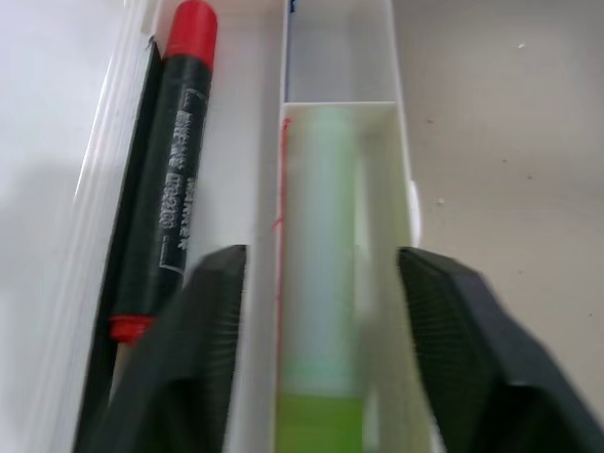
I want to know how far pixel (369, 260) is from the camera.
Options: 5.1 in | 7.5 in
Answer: 5.1 in
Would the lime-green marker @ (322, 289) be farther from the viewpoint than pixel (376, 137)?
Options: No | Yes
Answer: No
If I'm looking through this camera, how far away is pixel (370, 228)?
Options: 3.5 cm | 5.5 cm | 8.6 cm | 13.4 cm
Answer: 13.4 cm
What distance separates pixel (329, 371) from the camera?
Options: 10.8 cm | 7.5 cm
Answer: 10.8 cm
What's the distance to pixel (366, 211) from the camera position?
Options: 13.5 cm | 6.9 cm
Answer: 13.5 cm
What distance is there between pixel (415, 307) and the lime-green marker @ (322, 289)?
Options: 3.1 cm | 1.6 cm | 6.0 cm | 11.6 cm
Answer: 3.1 cm
